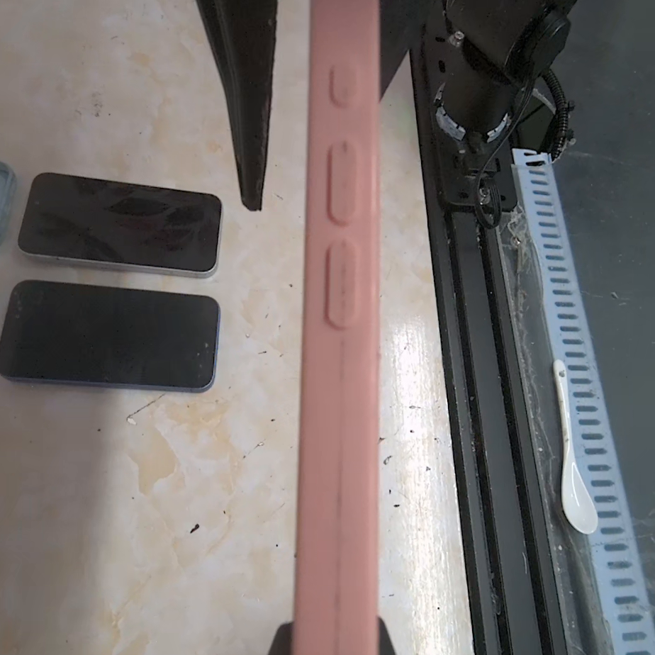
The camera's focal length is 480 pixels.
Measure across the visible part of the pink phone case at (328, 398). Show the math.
Physical size ≈ 1.0 cm
Endpoints: (301, 398), (378, 399)
Apparent size = √((378 - 301)² + (399 - 398)²) = 77 px
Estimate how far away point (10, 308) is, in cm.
34.2
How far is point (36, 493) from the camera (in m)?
0.312
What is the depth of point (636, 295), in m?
0.427
